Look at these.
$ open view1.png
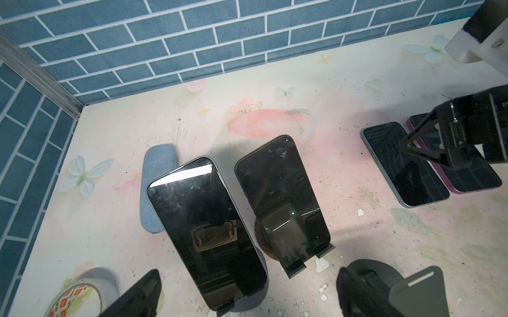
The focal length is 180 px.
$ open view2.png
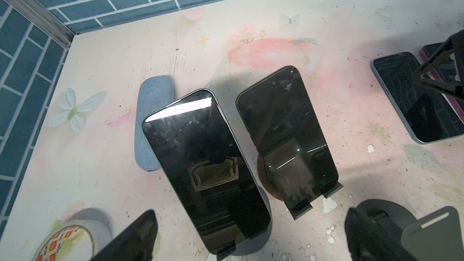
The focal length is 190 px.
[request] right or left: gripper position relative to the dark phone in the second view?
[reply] left
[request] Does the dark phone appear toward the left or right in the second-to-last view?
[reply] right
